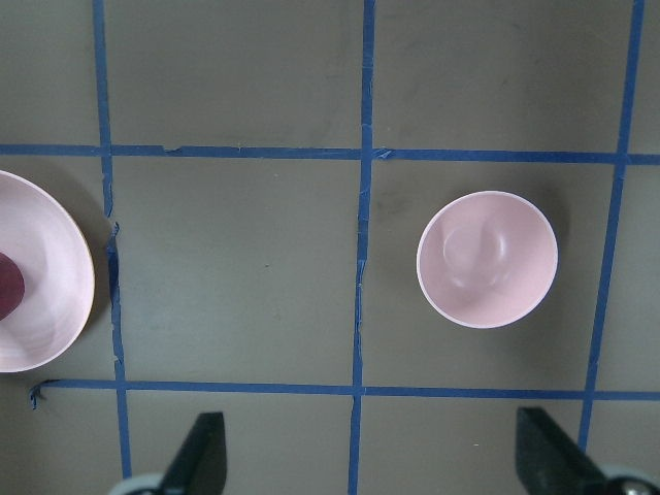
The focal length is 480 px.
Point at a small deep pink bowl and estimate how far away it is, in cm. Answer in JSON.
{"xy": [487, 252], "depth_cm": 45.5}
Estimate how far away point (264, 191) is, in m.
0.449
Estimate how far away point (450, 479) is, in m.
0.506
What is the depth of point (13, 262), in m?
0.455
